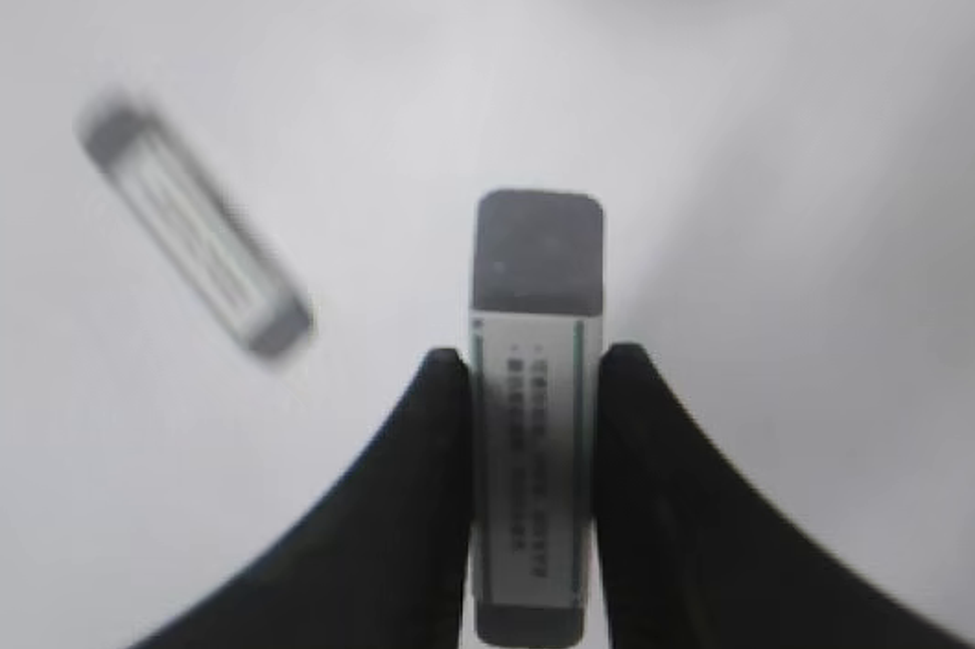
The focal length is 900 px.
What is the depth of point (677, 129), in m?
0.195
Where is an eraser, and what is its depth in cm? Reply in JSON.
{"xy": [535, 371], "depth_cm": 10.4}
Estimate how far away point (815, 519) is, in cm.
20.6
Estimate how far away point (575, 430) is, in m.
0.108
